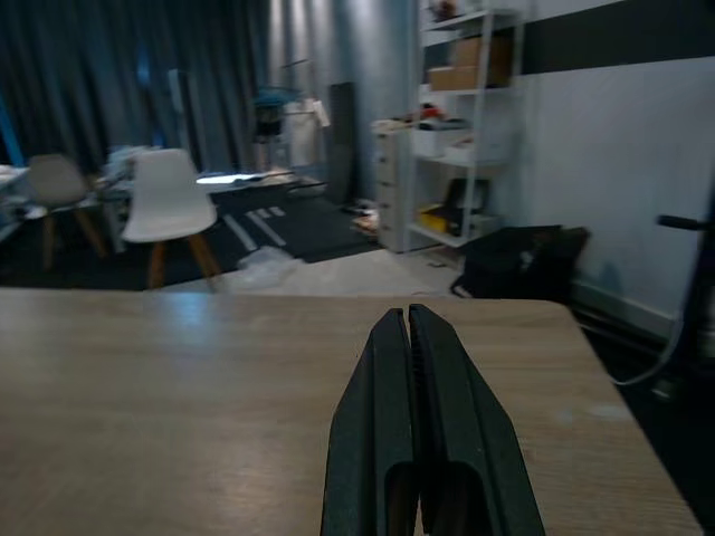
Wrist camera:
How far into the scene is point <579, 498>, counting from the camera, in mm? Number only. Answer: 267
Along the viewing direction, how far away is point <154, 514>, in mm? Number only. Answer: 269
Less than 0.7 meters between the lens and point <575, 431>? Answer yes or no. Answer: Yes
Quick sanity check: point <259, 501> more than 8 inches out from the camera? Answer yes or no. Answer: Yes
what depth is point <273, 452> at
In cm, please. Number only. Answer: 30.8
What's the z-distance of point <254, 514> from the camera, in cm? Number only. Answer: 26.6
